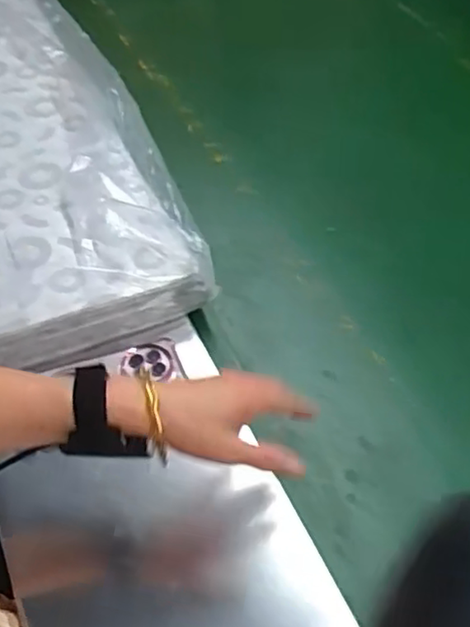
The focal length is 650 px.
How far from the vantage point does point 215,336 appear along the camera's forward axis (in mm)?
692

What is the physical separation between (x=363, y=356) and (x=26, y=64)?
2.012 ft

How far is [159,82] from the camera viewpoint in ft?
3.401

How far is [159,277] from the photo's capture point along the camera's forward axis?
0.636 m

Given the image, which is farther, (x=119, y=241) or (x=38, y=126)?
(x=38, y=126)

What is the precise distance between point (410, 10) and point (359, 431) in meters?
0.887

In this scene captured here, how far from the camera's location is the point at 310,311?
0.731m

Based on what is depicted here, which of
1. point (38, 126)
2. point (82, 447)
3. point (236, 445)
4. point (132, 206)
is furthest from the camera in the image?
point (38, 126)

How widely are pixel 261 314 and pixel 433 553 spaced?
0.438 meters

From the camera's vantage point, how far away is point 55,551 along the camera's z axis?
587 mm

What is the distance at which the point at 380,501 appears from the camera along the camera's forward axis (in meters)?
0.567

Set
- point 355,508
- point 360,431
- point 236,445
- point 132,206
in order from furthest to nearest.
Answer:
1. point 132,206
2. point 360,431
3. point 355,508
4. point 236,445

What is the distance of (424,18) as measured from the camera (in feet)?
3.888

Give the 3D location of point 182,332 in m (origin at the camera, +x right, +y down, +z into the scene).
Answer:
(-0.056, 0.021, 0.691)

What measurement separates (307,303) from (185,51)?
0.796 m

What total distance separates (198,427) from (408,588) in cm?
17.0

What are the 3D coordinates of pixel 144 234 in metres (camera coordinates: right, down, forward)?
(-0.093, -0.078, 0.675)

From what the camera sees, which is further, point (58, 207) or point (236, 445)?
point (58, 207)

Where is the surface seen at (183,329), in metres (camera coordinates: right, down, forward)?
(-0.055, 0.019, 0.690)

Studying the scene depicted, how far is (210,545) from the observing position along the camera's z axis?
0.535 metres

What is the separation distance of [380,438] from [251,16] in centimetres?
98.7

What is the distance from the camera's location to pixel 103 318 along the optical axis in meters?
0.632

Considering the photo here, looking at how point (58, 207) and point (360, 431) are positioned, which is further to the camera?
point (58, 207)
